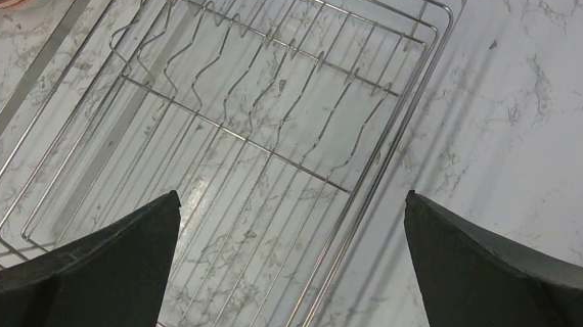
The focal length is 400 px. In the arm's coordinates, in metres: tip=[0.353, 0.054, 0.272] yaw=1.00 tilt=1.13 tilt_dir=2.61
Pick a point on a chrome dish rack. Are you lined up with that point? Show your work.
Chrome dish rack: at (436, 57)
Where the gripper would land, going straight down: (315, 237)
Gap right in the image ≈ 0.111 m
Gap up in the image ≈ 0.147 m
Image right, in the arm's axes = (cos(yaw), sin(yaw)) = (cos(1.00), sin(1.00)) = (0.540, 0.841)
Image up, in the arm's axes = (-sin(yaw), cos(yaw)) = (-0.841, 0.540)
Move = gap right · image right + gap up · image up = 0.111 · (0.540, 0.841) + 0.147 · (-0.841, 0.540) = (-0.064, 0.173) m
New position = tip + move = (0.353, 0.054) + (-0.064, 0.173) = (0.289, 0.227) m
Length of the move = √((-0.064)² + 0.173²) = 0.184 m
Lined up (within 0.02 m)? 0.184 ≥ 0.02, so no
